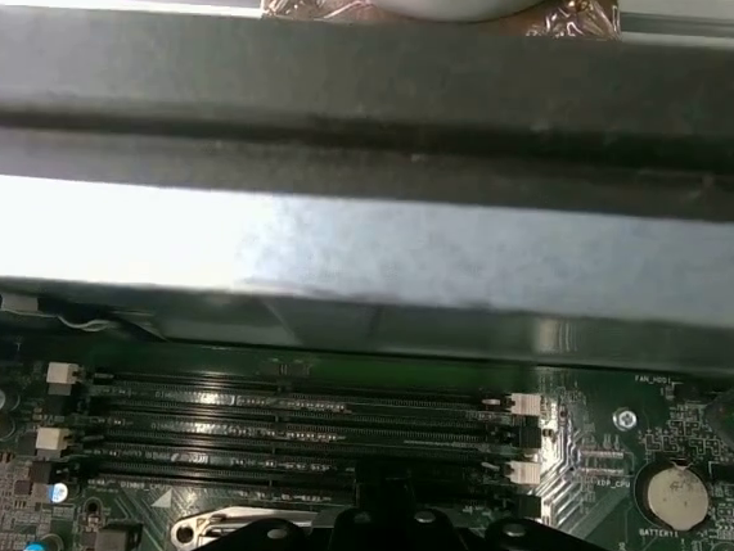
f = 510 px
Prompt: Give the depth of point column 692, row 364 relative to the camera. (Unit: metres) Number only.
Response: 0.174

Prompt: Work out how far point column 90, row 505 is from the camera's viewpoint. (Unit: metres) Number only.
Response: 0.164

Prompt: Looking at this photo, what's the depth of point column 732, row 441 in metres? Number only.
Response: 0.174

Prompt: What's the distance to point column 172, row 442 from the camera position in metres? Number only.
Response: 0.168

